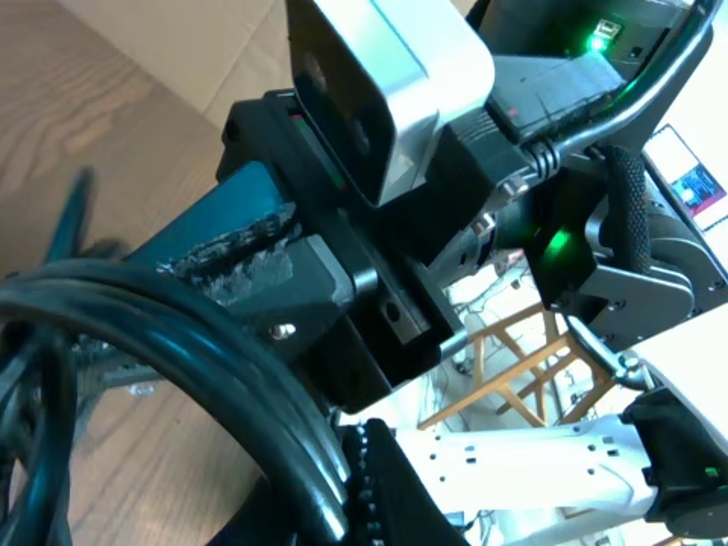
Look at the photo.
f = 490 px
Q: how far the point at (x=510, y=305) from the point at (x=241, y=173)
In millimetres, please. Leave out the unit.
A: 2994
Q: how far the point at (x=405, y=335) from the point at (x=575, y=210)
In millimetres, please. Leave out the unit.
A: 101
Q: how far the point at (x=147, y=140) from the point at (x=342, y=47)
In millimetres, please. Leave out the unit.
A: 710
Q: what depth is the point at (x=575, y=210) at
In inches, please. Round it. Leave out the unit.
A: 8
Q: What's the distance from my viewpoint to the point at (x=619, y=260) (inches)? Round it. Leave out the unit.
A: 8
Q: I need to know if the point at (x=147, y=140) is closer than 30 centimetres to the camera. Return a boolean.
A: false
